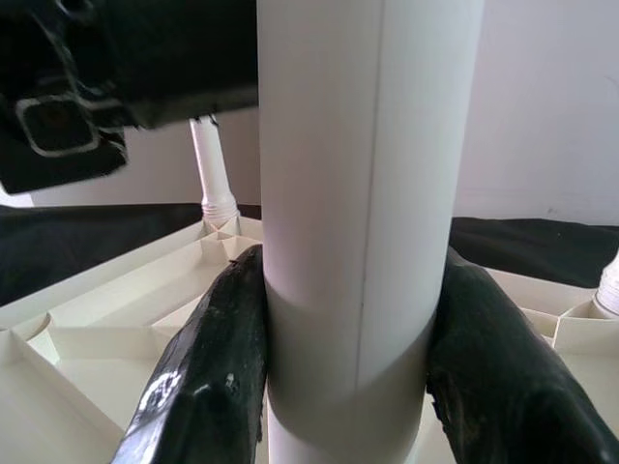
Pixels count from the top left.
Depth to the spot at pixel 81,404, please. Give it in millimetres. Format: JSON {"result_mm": 272}
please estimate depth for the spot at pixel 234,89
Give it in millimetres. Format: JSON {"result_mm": 70}
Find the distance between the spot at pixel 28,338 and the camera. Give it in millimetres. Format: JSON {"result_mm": 345}
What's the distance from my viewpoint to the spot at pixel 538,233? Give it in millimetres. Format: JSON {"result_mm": 503}
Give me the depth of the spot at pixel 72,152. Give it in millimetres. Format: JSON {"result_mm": 87}
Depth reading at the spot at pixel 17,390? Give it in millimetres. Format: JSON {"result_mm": 288}
